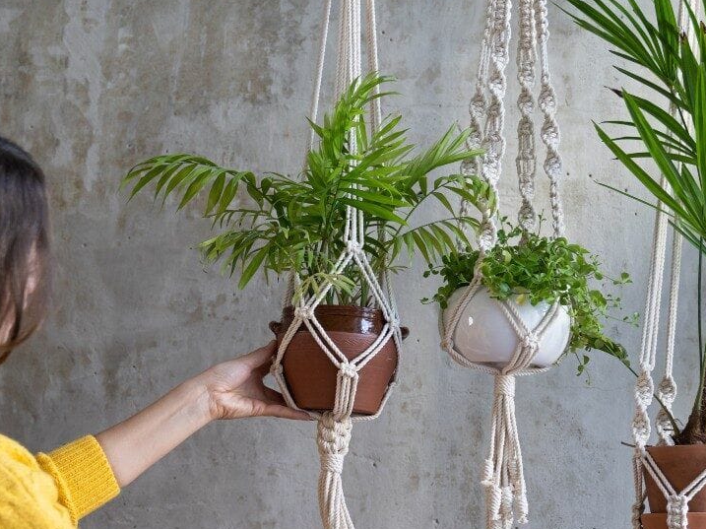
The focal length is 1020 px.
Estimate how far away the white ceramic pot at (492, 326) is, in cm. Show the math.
Endpoints: (442, 316), (568, 346)
Physical size ~ 20.9 cm
Size in the image = sqrt((568 - 442)**2 + (346 - 316)**2) = 130 px
Depth = focal length * physical size / size in the image = 1020 * 20.9 / 130 = 164.0 cm
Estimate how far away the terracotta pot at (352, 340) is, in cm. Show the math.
Endpoints: (275, 346), (398, 346)
Physical size ~ 19.7 cm
Size in the image = 398 - 275 = 123 px
Depth = focal length * physical size / size in the image = 1020 * 19.7 / 123 = 163.4 cm
